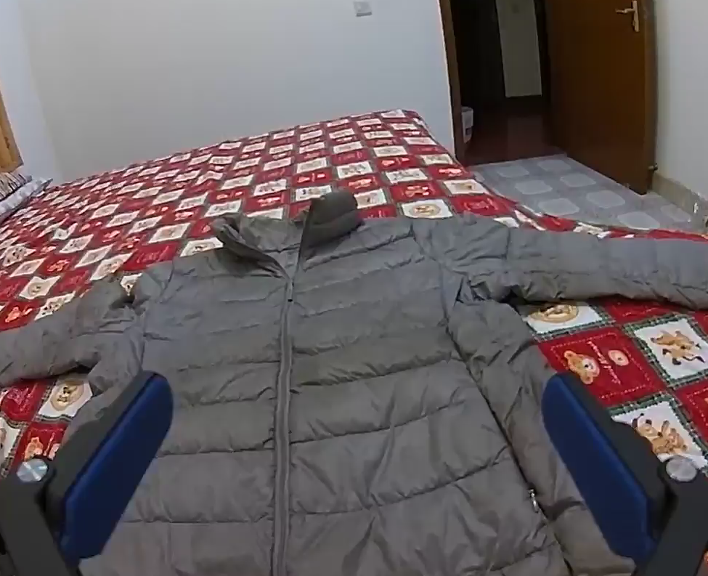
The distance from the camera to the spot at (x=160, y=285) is 19.2 in.
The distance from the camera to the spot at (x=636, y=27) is 61.6 in.
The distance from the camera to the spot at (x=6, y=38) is 60.3 in.
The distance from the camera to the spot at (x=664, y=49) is 59.9 in.
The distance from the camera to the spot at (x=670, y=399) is 11.9 in.
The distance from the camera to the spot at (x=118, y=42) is 73.2 in.
